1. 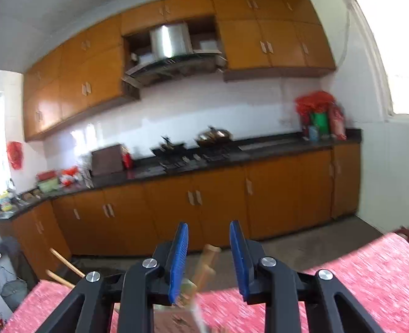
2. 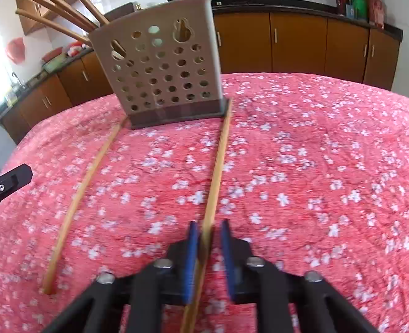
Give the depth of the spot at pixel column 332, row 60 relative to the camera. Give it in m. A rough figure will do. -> Approximately 1.0 m.
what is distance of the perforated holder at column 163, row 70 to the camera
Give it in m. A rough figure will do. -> Approximately 0.2 m.
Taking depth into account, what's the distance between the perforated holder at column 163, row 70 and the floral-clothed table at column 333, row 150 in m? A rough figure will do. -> Approximately 0.2 m.
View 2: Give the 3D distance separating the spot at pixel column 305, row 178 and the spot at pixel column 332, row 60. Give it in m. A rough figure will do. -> Approximately 1.5 m.
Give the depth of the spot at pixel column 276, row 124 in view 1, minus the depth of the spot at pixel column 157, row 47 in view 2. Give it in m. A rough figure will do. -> 1.7 m.
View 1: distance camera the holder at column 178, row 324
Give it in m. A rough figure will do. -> Approximately 0.2 m.
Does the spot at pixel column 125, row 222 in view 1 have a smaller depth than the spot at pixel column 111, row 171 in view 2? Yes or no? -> No.
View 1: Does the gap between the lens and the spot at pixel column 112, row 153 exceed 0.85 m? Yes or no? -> Yes.
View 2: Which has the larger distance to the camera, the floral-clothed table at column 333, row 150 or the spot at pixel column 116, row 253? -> The floral-clothed table at column 333, row 150.
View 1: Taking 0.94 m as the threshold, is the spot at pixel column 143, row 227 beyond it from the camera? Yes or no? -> Yes.
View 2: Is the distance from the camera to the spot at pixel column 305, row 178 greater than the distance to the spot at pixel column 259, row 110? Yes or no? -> No.
